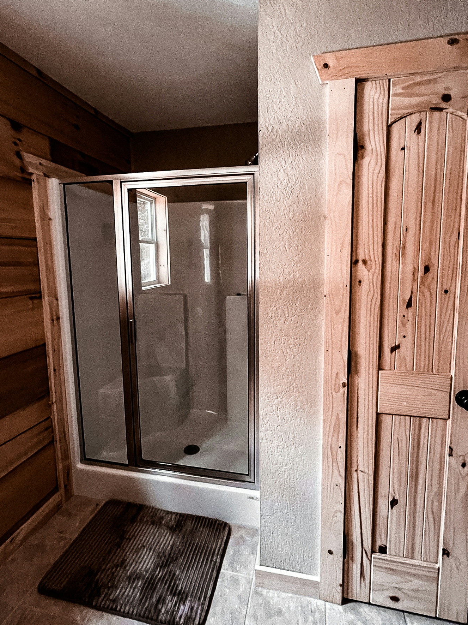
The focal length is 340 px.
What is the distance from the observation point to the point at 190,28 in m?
1.44

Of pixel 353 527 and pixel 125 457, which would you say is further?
pixel 125 457

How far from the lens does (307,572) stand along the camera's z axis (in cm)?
143

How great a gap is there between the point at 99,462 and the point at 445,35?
8.31ft

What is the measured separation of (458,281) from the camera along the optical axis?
44.5 inches

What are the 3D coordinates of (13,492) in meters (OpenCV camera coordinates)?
(-1.07, 0.87, 1.69)

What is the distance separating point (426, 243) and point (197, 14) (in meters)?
1.27

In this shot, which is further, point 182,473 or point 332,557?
point 182,473

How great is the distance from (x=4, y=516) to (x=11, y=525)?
0.09 m

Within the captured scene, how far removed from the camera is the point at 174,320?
6.78 feet

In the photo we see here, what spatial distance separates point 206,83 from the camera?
190 cm

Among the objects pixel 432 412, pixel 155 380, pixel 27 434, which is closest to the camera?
pixel 432 412

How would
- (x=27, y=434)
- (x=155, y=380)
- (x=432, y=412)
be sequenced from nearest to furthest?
(x=432, y=412) < (x=27, y=434) < (x=155, y=380)

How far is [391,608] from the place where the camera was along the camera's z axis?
4.49ft

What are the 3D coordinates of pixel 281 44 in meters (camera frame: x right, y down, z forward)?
(0.17, -0.94, 1.17)

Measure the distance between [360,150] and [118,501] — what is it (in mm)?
2177

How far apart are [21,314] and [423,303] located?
1791mm

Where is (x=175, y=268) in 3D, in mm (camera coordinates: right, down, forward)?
(-340, -257, 1994)

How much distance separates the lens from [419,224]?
1.13m

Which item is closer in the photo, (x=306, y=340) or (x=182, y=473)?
(x=306, y=340)

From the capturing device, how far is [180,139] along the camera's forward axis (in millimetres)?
2562

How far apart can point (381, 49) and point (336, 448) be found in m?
1.38

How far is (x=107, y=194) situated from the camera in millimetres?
1856
